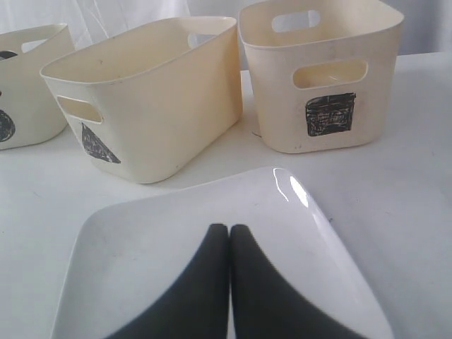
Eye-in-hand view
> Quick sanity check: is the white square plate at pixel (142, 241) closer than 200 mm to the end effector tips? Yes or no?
No
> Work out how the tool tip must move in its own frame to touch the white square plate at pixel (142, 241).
87 mm left, 140 mm down and 216 mm forward
